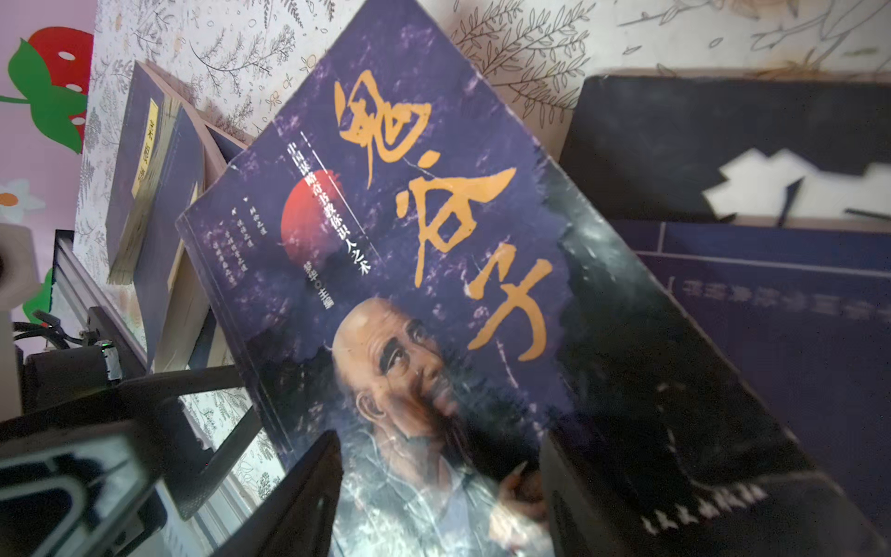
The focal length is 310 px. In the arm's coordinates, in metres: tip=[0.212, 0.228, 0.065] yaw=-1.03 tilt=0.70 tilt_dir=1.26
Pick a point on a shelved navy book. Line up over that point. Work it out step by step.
Shelved navy book: pixel (441, 314)
Spot straight below the gripper: (448, 445)
Gap right in the image ≈ -0.004 m
Gap up in the image ≈ 0.038 m
Image right, in the arm's axes = (cos(yaw), sin(yaw)) = (cos(-1.03), sin(-1.03)) = (0.515, -0.857)
Image up, in the arm's axes = (-sin(yaw), cos(yaw)) = (0.857, 0.515)
Move = gap right * image right + gap up * image up = -0.004 * (0.515, -0.857) + 0.038 * (0.857, 0.515) = (0.031, 0.023) m
Target = tip + move = (0.212, 0.228) + (0.031, 0.023) = (0.243, 0.251) m
Distance to move = sqrt(0.031^2 + 0.023^2) = 0.039 m
Lined up already (within 0.02 m)? 0.039 >= 0.02, so no
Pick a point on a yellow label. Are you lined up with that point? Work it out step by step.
Yellow label: pixel (153, 107)
Spot straight below the gripper: (448, 445)
Gap right in the image ≈ -0.327 m
Gap up in the image ≈ 0.201 m
Image right, in the arm's axes = (cos(yaw), sin(yaw)) = (cos(-1.03), sin(-1.03)) = (0.515, -0.857)
Image up, in the arm's axes = (-sin(yaw), cos(yaw)) = (0.857, 0.515)
Move = gap right * image right + gap up * image up = -0.327 * (0.515, -0.857) + 0.201 * (0.857, 0.515) = (0.004, 0.384) m
Target = tip + move = (0.212, 0.228) + (0.004, 0.384) = (0.216, 0.612) m
Distance to move = sqrt(0.004^2 + 0.384^2) = 0.384 m
Lined up (within 0.02 m)? 0.384 >= 0.02, so no
